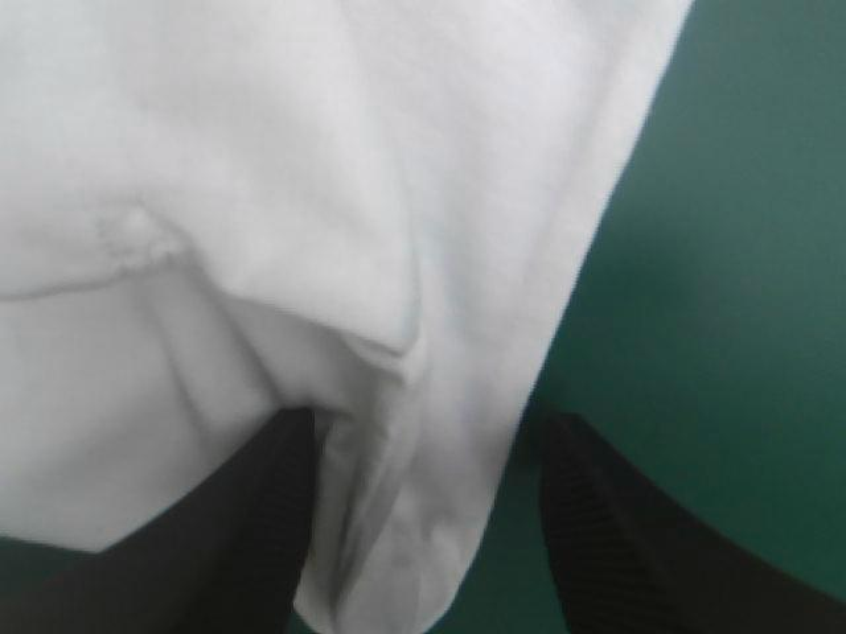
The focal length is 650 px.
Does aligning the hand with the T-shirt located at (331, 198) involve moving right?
no

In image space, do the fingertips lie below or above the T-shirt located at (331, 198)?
below

